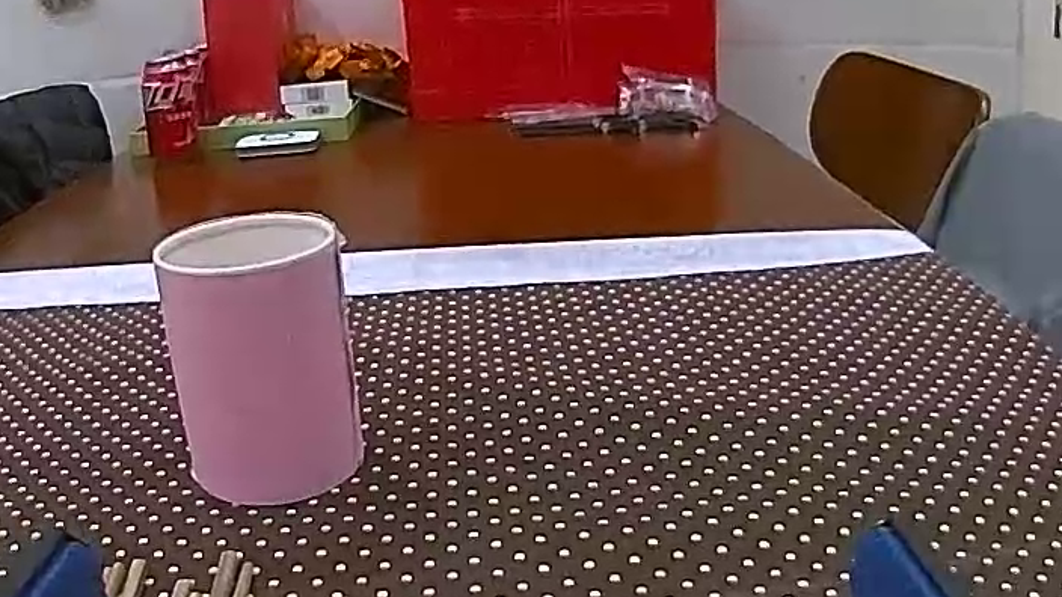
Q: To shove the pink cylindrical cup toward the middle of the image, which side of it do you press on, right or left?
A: Left
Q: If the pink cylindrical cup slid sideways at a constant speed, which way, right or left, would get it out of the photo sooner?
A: Left
